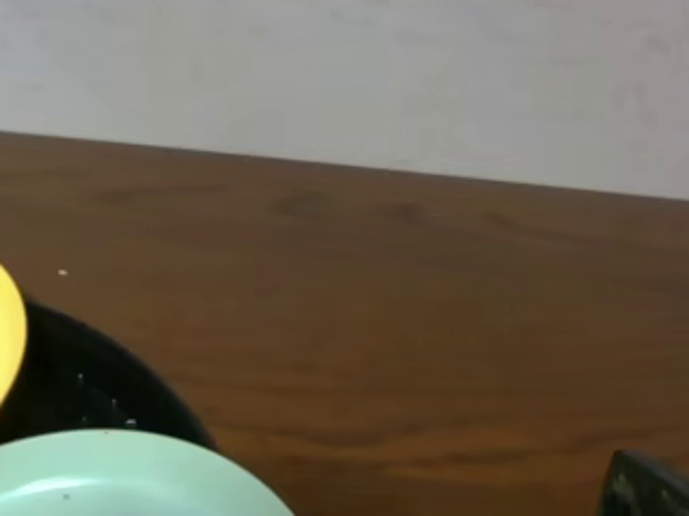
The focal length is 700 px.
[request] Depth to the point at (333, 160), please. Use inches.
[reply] The camera is 24.1 inches from the point at (333, 160).
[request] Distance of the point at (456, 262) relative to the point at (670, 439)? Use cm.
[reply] 17.6 centimetres or so.
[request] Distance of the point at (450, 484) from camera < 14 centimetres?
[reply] No
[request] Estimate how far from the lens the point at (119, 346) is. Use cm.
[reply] The depth is 35.4 centimetres.
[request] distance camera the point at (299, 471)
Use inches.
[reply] Close to 12.5 inches.
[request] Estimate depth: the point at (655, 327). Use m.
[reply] I'd estimate 0.472 metres.
